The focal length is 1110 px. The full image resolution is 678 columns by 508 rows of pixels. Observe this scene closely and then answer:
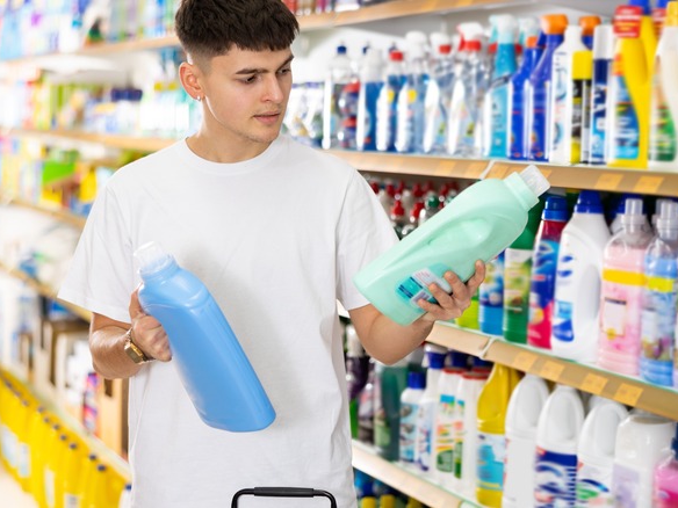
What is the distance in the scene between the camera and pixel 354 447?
9.96 feet

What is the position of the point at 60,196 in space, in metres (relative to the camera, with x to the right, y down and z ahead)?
(-1.31, -0.27, 5.26)

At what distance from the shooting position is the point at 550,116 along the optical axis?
92.0 inches

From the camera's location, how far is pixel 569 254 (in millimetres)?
2285

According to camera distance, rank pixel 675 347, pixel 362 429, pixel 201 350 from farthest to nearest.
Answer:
pixel 362 429, pixel 675 347, pixel 201 350

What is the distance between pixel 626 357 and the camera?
2.14 metres

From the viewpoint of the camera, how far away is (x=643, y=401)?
2004mm

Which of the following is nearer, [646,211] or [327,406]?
[327,406]

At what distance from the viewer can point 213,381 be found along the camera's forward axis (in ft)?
5.53

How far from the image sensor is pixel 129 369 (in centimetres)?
186

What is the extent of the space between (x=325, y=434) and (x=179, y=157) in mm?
523

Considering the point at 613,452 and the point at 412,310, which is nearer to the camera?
the point at 412,310

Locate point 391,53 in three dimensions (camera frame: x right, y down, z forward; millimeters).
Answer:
(138, -523, 2897)

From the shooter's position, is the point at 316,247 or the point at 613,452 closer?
the point at 316,247

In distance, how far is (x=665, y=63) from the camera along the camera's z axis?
2.01 m

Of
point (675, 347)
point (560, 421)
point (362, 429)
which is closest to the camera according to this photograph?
point (675, 347)

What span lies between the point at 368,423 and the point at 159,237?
1.36 meters

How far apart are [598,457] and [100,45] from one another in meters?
3.18

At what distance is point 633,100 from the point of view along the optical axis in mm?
2082

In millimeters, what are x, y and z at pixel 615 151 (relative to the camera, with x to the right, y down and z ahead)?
(530, -197, 2116)

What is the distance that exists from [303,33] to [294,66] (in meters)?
0.14

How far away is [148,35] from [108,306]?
2688 mm

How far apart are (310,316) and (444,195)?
1.14 m
